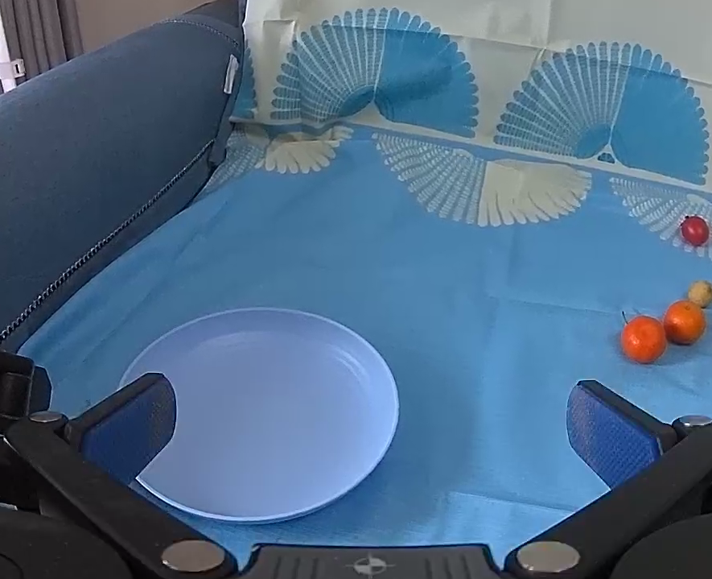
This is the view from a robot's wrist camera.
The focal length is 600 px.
Given point x=184, y=81 and point x=314, y=506, return the one closer to the camera.
Answer:
Point x=314, y=506.
How far are point x=184, y=81 and point x=314, y=506 from each other?
Answer:
20.2 inches.
Camera-to-point x=539, y=251 range?
Answer:
22.4 inches.
